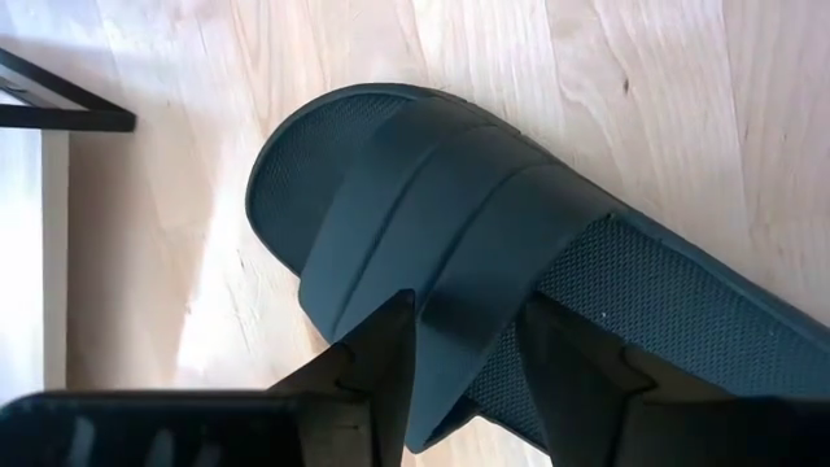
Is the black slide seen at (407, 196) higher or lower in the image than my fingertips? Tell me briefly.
The black slide seen at (407, 196) is higher in the image.
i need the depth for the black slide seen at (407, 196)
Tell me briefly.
Looks like 0.116 m.
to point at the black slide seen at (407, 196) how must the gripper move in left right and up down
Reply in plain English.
Needs 0.013 m left and 0.027 m up to point at the black slide seen at (407, 196).
